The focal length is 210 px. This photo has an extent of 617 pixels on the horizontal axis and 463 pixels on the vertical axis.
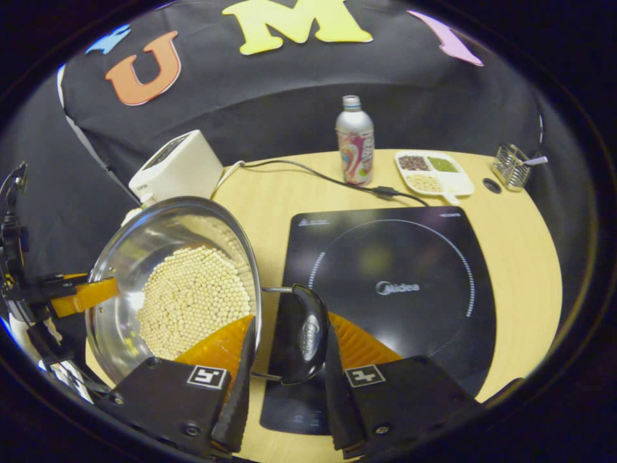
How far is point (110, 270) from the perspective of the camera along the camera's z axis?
18.0cm

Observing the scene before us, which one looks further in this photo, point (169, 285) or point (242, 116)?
point (242, 116)

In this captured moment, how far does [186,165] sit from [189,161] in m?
0.01

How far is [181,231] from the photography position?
0.735 feet

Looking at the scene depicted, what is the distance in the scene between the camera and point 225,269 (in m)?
0.22

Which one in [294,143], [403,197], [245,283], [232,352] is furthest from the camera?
[294,143]

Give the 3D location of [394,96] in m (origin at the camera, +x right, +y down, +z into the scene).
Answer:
(0.205, -0.341, 0.331)

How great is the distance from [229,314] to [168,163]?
272mm

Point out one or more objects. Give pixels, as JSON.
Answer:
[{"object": "induction cooktop", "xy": [392, 282]}, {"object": "table", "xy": [520, 257]}]

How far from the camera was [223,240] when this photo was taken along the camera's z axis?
21.4 cm

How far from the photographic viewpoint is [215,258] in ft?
0.74

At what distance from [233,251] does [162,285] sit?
0.12 meters

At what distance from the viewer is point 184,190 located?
0.973 feet

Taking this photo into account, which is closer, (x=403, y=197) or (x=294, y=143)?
(x=403, y=197)

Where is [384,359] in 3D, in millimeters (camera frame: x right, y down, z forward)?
(42, 74, 81)

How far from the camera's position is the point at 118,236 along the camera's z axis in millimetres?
184

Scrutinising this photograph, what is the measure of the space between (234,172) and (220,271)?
0.965ft

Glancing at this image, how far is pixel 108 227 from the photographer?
1.216 feet
